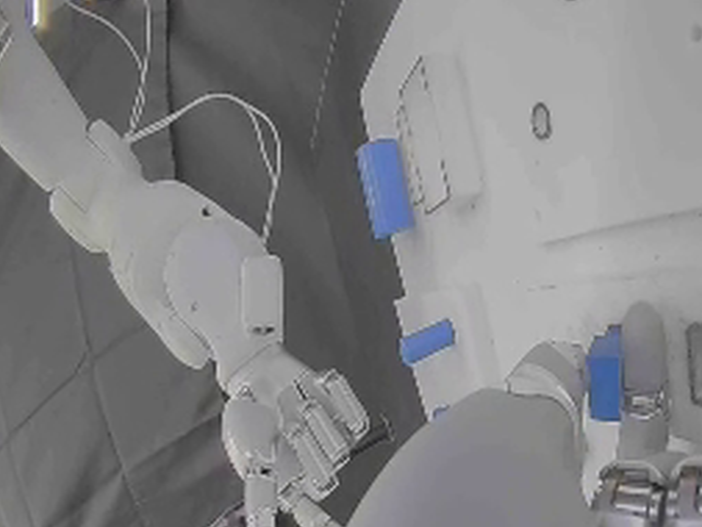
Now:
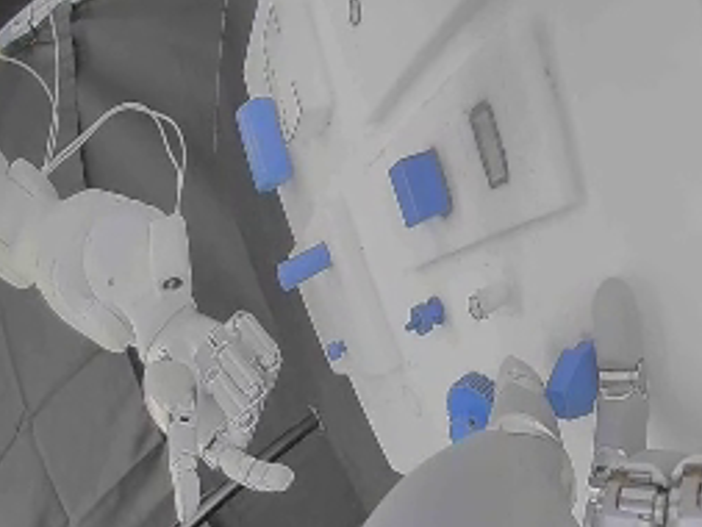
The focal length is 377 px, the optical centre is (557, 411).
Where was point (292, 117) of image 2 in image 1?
[435, 195]
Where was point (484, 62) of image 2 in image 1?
out of view
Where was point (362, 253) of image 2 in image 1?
[493, 348]
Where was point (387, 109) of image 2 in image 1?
[563, 241]
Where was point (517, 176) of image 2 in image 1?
out of view
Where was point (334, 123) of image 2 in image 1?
[480, 208]
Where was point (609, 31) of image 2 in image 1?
out of view
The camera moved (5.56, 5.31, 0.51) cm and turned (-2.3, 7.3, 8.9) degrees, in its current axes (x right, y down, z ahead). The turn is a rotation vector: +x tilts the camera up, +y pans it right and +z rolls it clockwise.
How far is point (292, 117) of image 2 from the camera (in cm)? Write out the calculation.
In image 1: (435, 195)
Lens distortion: too large to triangulate
Estimated depth ≈ 17.8 cm
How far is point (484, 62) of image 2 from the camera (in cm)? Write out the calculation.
In image 1: out of view, so can't triangulate
Estimated depth ≈ 10.7 cm
